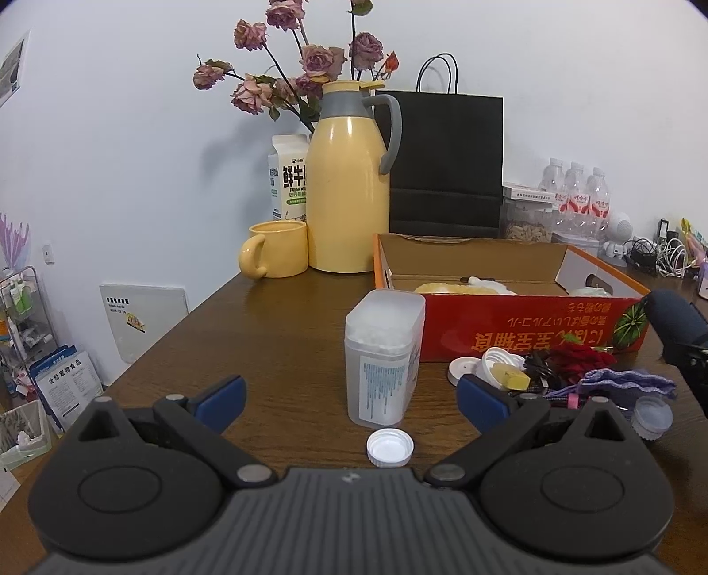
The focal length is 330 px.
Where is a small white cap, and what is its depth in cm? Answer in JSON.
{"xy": [389, 448], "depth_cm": 19.3}
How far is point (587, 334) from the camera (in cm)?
27.2
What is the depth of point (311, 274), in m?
0.532
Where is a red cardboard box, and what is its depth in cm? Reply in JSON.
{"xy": [465, 324], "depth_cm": 27.4}
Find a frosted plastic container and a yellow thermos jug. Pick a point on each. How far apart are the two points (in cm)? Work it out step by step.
Frosted plastic container: pixel (384, 326), depth ≈ 19.8 cm
Yellow thermos jug: pixel (348, 162), depth ≈ 46.3 cm
Difference in the image plane ≈ 21.7 cm
Depth difference = 46.3 - 19.8 = 26.5 cm
Straight-line distance = √(difference in the image plane² + depth difference²) = √(21.7² + 26.5²) = 34.3 cm
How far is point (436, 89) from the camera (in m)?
0.611
